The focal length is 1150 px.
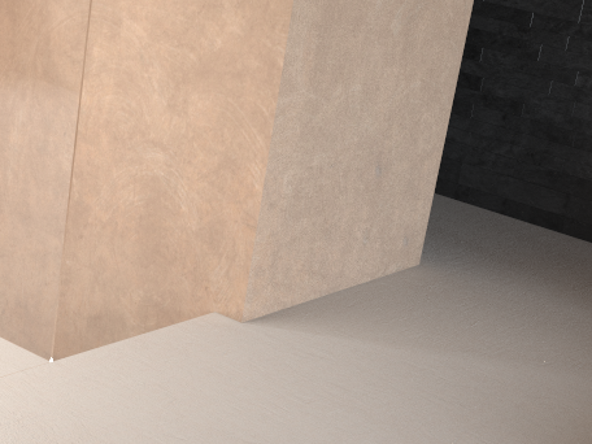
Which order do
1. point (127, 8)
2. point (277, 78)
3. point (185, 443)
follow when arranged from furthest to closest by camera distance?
point (127, 8) > point (277, 78) > point (185, 443)

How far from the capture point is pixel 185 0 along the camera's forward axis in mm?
4495

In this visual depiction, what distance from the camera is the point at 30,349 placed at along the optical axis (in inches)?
151

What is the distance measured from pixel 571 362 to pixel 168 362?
172 centimetres

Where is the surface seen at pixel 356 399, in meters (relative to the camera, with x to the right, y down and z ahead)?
(0.21, 0.62, 4.02)

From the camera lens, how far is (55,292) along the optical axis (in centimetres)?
385

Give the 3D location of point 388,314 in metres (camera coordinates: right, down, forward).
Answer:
(0.40, 0.40, 4.91)

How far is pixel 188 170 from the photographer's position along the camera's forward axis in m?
4.60

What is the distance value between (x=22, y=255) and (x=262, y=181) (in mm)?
1050

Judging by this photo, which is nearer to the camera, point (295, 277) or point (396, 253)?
point (295, 277)

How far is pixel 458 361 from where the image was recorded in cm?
451

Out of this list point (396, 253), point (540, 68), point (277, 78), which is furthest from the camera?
point (540, 68)

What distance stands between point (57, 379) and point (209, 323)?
817 mm

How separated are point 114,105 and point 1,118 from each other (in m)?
1.35

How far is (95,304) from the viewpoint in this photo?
16.4 feet

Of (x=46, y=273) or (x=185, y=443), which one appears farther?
(x=46, y=273)

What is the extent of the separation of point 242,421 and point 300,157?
1.23 m

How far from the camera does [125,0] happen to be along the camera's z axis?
4.67m

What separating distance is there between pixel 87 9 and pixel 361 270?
2.06 metres

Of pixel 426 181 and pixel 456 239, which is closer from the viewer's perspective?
pixel 426 181

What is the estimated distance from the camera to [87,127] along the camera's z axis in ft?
16.0

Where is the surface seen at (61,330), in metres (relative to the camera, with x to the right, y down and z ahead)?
(-1.02, 0.48, 5.15)

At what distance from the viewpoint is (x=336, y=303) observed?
16.2 feet
